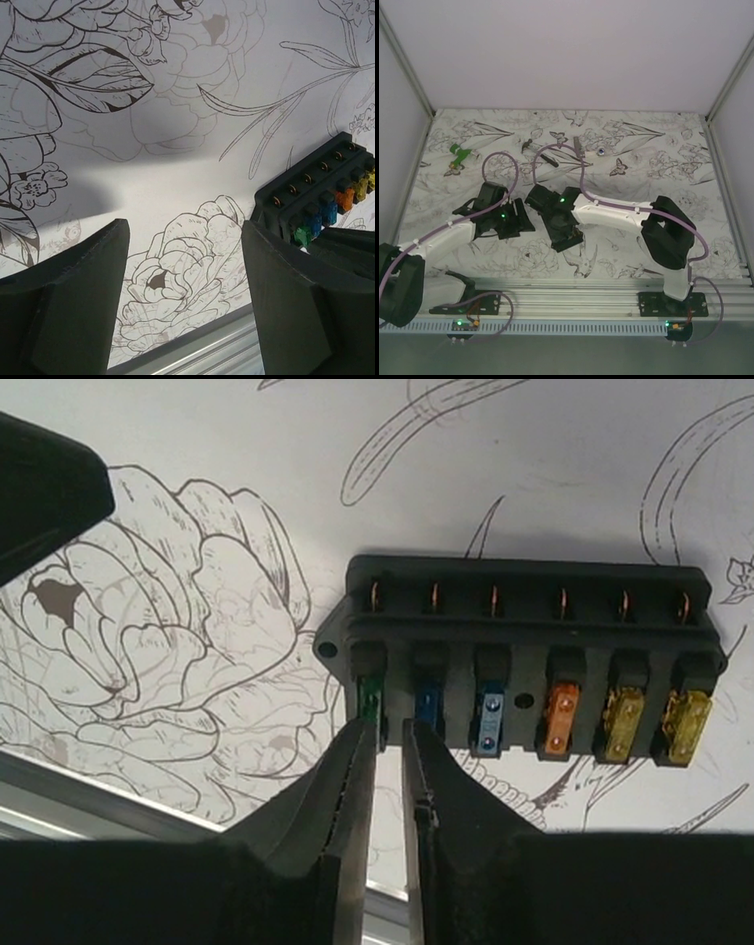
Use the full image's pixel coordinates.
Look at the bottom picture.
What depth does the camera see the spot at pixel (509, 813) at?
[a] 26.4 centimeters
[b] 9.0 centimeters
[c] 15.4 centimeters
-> b
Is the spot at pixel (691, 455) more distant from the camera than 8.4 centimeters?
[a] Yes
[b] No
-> a
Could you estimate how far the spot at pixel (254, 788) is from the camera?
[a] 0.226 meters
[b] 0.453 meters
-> a
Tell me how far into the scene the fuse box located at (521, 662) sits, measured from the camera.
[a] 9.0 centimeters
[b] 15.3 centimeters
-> b
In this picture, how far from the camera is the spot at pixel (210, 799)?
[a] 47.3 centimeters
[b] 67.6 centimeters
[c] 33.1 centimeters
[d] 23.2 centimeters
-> d
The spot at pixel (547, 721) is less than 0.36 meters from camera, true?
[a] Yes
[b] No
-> a
